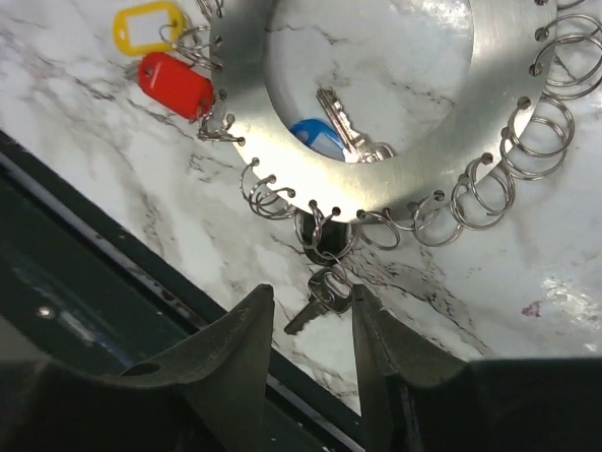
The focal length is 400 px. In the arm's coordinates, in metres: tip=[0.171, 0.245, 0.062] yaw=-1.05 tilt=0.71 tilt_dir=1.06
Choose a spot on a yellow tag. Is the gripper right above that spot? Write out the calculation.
Yellow tag: pixel (136, 25)
Going straight down, the gripper lands at: (357, 254)
Offset right in the picture ≈ -0.120 m
Offset up in the picture ≈ 0.112 m
Picture right, in the arm's axes = (cos(yaw), sin(yaw)) = (cos(-1.05), sin(-1.05)) = (0.498, -0.867)
Picture up, in the arm's axes = (-sin(yaw), cos(yaw)) = (0.867, 0.498)
Move = offset right * picture right + offset up * picture up = -0.120 * (0.498, -0.867) + 0.112 * (0.867, 0.498) = (0.037, 0.160) m
New position = tip + move = (0.171, 0.245) + (0.037, 0.160) = (0.208, 0.405) m
Distance to move = sqrt(0.037^2 + 0.160^2) = 0.164 m
Lined up (within 0.02 m)? 0.164 >= 0.02, so no
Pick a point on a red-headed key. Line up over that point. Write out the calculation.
Red-headed key: pixel (165, 78)
Going straight down, the gripper lands at: (357, 254)
Offset right in the picture ≈ -0.098 m
Offset up in the picture ≈ 0.085 m
Picture right, in the arm's axes = (cos(yaw), sin(yaw)) = (cos(-1.05), sin(-1.05)) = (0.498, -0.867)
Picture up, in the arm's axes = (-sin(yaw), cos(yaw)) = (0.867, 0.498)
Move = offset right * picture right + offset up * picture up = -0.098 * (0.498, -0.867) + 0.085 * (0.867, 0.498) = (0.025, 0.127) m
New position = tip + move = (0.171, 0.245) + (0.025, 0.127) = (0.196, 0.372) m
Distance to move = sqrt(0.025^2 + 0.127^2) = 0.129 m
Lined up to begin with (within 0.02 m)? 0.129 >= 0.02, so no
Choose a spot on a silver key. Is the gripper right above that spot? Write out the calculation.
Silver key: pixel (361, 149)
Going straight down, the gripper lands at: (357, 254)
Offset right in the picture ≈ 0.002 m
Offset up in the picture ≈ 0.050 m
Picture right, in the arm's axes = (cos(yaw), sin(yaw)) = (cos(-1.05), sin(-1.05)) = (0.498, -0.867)
Picture up, in the arm's axes = (-sin(yaw), cos(yaw)) = (0.867, 0.498)
Move = offset right * picture right + offset up * picture up = 0.002 * (0.498, -0.867) + 0.050 * (0.867, 0.498) = (0.044, 0.023) m
New position = tip + move = (0.171, 0.245) + (0.044, 0.023) = (0.215, 0.268) m
Distance to move = sqrt(0.044^2 + 0.023^2) = 0.050 m
Lined up (within 0.02 m)? 0.050 >= 0.02, so no
